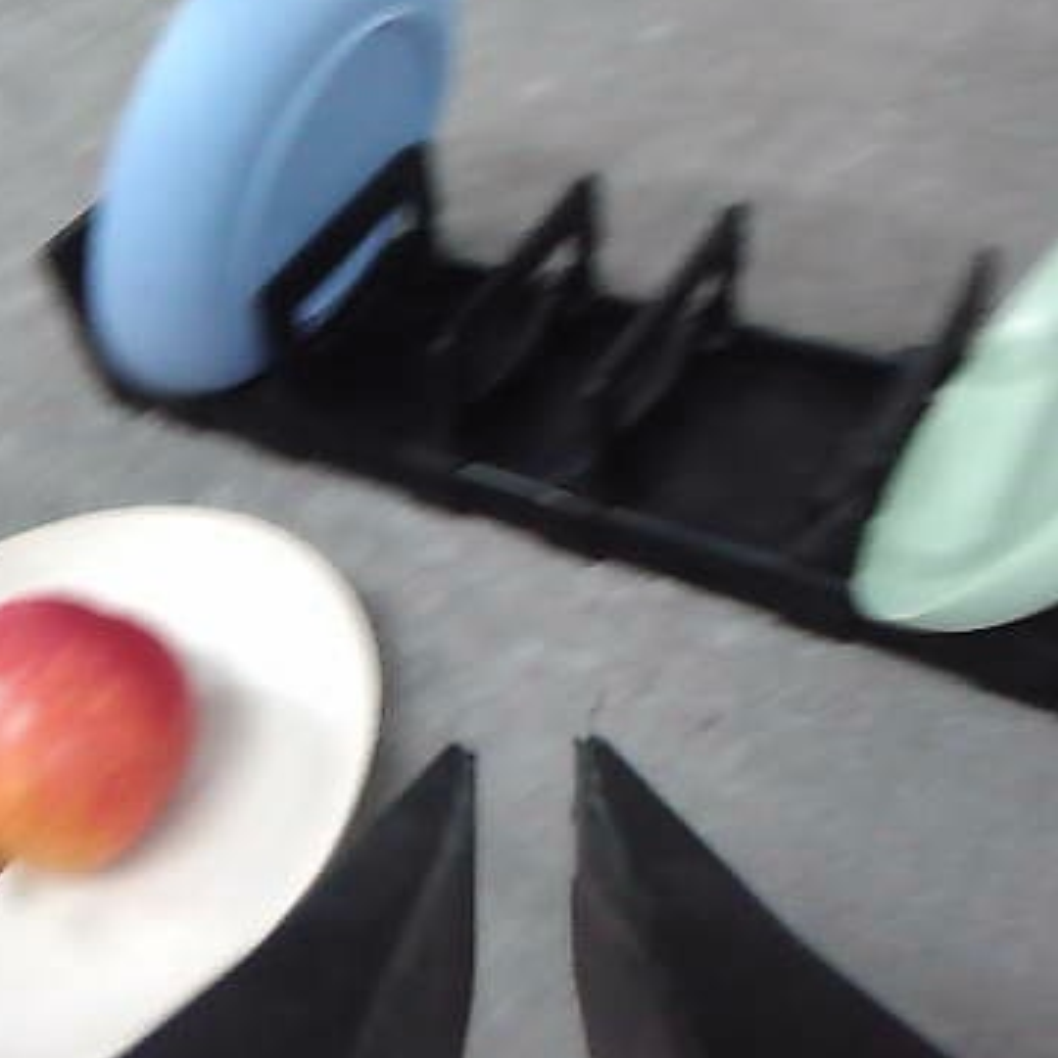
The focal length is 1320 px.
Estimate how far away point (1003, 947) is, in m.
0.346
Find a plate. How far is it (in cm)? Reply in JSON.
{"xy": [277, 618], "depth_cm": 44.4}
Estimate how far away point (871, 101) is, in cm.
63.6
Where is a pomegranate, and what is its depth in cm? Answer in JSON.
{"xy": [54, 736], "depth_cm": 36.3}
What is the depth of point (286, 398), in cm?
49.9
